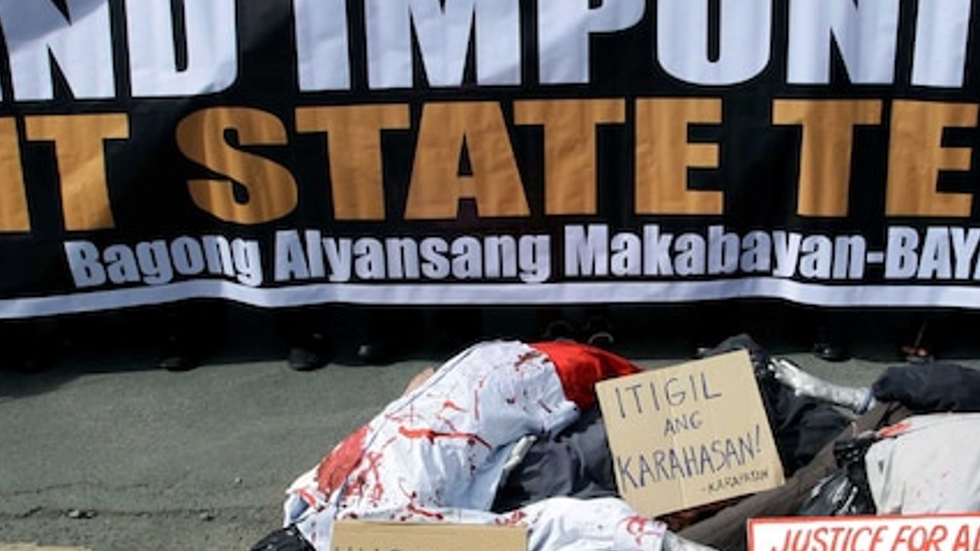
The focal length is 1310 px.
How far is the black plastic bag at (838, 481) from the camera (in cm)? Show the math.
Opposite edges: (838, 442), (838, 516)
Actual size: about 18.3 cm
Apparent size = 516 - 442 = 74 px
Depth = focal length * actual size / apparent size = 1310 * 18.3 / 74 = 324.0 cm
